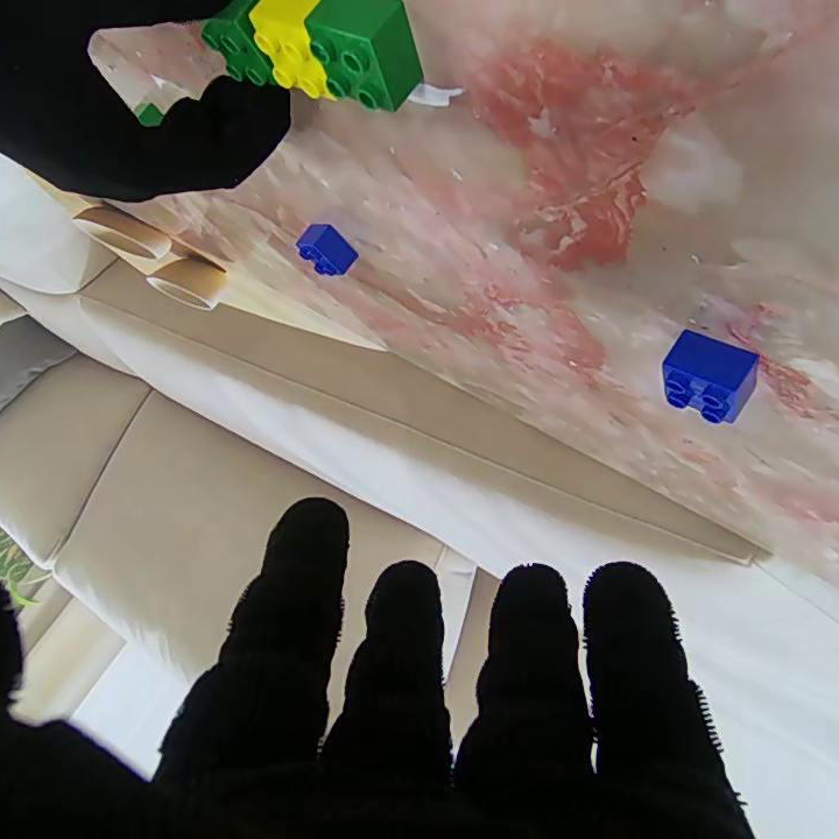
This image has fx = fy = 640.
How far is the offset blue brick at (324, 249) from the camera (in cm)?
41.5
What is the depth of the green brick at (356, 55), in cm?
23.4
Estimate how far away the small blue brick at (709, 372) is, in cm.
26.5
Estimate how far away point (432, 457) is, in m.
0.535
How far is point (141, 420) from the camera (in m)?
0.702
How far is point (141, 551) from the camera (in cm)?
64.4
